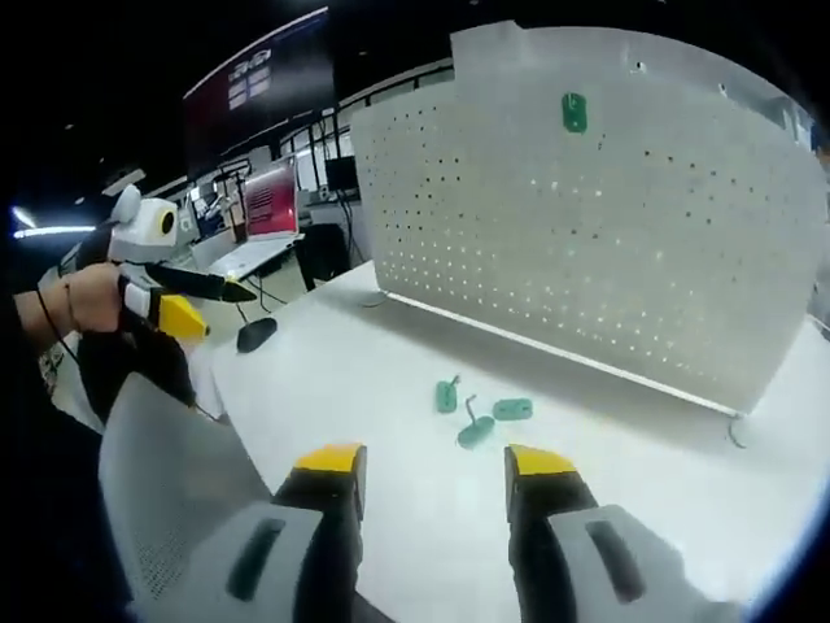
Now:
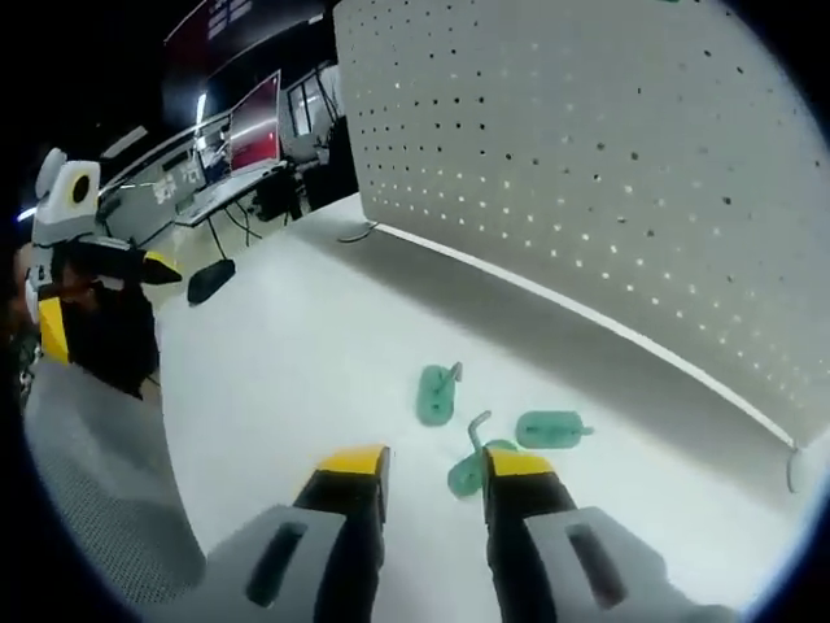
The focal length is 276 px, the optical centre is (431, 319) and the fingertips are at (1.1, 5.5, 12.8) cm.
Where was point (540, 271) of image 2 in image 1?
[516, 325]
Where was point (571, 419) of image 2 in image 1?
[524, 401]
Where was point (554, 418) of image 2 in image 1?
[516, 402]
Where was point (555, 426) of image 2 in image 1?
[516, 406]
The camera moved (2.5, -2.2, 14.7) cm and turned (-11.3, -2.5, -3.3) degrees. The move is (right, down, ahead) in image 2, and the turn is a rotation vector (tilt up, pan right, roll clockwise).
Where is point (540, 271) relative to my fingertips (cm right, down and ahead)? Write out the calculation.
Same point in image 1: (516, 325)
Lens distortion: too large to triangulate
Depth ≈ 24.5 cm
Right of the camera ≈ 10.3 cm
Down from the camera ≈ -4.5 cm
Offset = (right, down, depth) - fingertips = (10.3, -4.5, 24.5) - (1.1, 5.5, 12.8) = (9.2, -10.0, 11.7) cm
If I closed now, would that point be between the fingertips? no
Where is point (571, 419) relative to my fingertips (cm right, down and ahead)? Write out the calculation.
Same point in image 1: (524, 401)
Lens distortion: significant, but it mostly cancels in the depth
With the camera's turn undone = (524, 401) rotated by (11.3, 2.5, 3.3) degrees = (530, 350)
Parallax in y = 350 - 419 = -69 px
Pixels from centre = 350 - 319 = 31 px
Depth = (focal length * move down - pixels from centre * move ahead) / parallax = (276 * (-2.2) - 31 * 14.7) / (-69) = (-607.2 - 455.7) / (-69) = -1062.9 / (-69) = 15.4 cm
Right of the camera ≈ 9.1 cm
Down from the camera ≈ 6.5 cm
Offset = (right, down, depth) - fingertips = (9.1, 6.5, 15.4) - (1.1, 5.5, 12.8) = (8.0, 1.0, 2.6) cm
If I closed now, would that point be between the fingertips? no
